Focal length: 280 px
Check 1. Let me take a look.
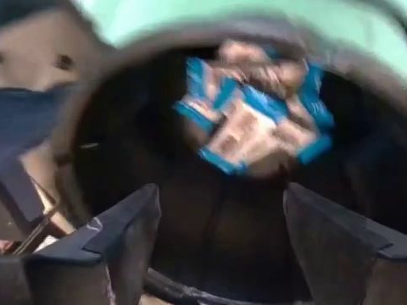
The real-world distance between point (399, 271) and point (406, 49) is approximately 7.6 inches.
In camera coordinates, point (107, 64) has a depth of 4.5 inches.
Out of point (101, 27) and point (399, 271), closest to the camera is point (399, 271).
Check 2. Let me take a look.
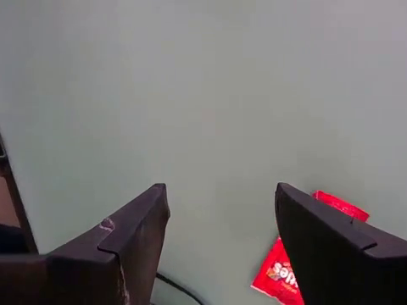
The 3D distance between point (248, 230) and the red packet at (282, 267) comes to 2.2 inches.
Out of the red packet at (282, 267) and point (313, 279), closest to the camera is point (313, 279).
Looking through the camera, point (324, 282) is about 2.9 inches away.
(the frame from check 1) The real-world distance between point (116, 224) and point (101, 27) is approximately 8.7 inches.
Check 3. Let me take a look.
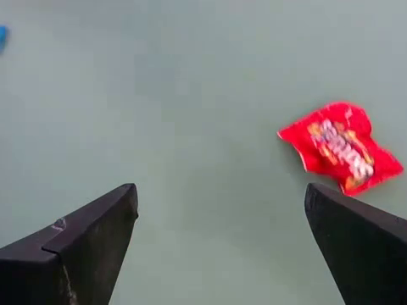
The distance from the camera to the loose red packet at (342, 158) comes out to 8.8 inches.
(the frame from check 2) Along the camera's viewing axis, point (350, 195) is 13.1 inches out.
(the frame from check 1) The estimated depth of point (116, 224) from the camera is 2.8 inches.
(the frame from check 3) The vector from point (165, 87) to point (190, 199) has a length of 4.4 inches.
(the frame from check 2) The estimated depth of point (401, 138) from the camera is 13.0 inches.
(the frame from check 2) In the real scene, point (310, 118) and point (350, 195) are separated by 4.1 inches, point to point.
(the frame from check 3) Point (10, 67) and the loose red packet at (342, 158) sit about 13.9 inches from each other.
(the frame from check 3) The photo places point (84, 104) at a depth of 11.2 inches.
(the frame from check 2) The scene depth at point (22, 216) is 15.7 inches.
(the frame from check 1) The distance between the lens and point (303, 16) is 7.7 inches.
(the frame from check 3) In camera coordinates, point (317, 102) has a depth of 9.9 inches.
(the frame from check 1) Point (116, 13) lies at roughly 9.0 inches from the camera.
